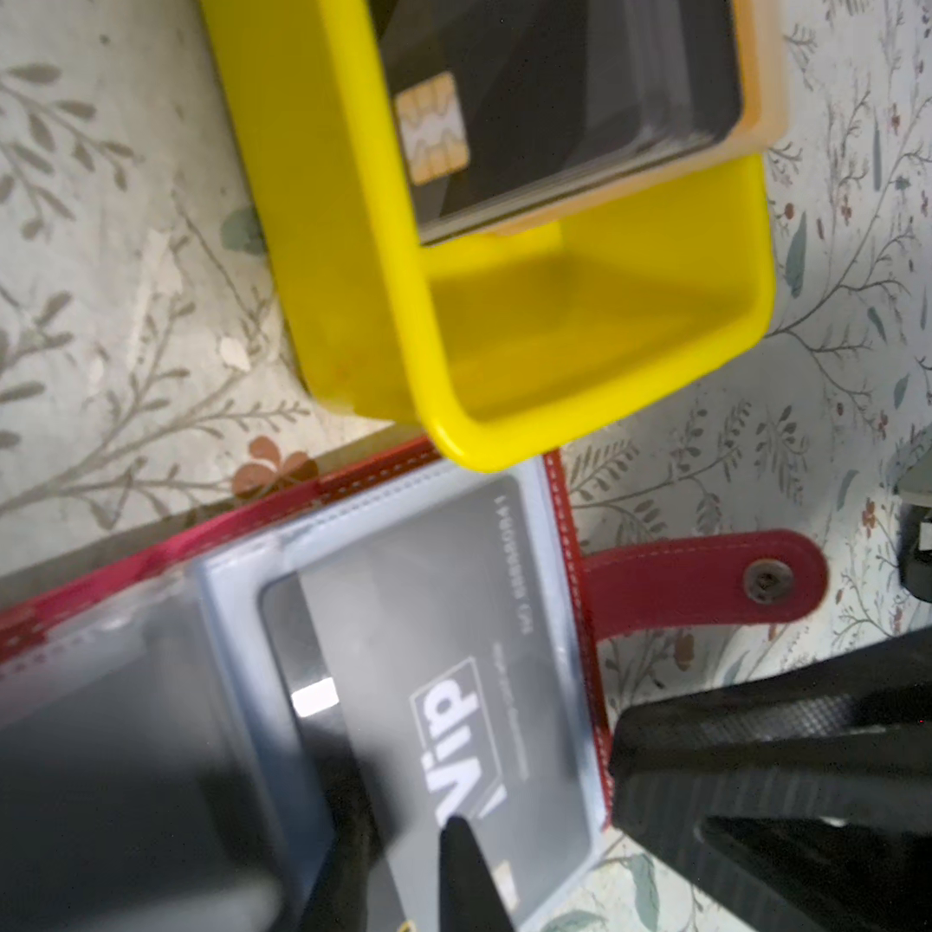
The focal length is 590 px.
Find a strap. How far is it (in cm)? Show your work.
Position in the image: (663, 582)
Endpoints: (702, 538), (710, 624)
Size in pixels = √((710 - 702)² + (624 - 538)²) = 86 px
True size ≈ 2.0 cm
Distance = focal length · true size / size in pixels = 590 · 2.0 / 86 = 13.7 cm
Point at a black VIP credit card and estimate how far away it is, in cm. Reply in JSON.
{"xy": [409, 637], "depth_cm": 10.1}
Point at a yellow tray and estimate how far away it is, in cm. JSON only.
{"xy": [559, 290], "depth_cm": 13.4}
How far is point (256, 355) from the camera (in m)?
0.094
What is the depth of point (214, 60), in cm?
8.8
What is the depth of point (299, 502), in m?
0.096
